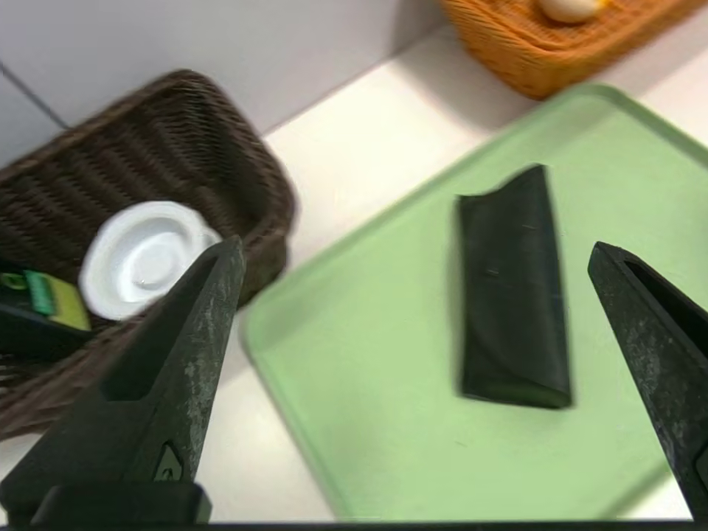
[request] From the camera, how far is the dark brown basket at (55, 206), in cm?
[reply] Approximately 38.9cm.
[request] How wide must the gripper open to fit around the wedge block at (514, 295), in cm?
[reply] Around 6.9cm, I'd say.
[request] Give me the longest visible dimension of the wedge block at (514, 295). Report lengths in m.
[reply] Best guess, 0.158m.
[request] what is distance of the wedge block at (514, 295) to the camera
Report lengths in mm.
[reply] About 315mm from the camera.
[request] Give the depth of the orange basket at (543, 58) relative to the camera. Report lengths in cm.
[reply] Around 35.2cm.
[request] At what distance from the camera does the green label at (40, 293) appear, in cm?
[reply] 36.0cm from the camera.
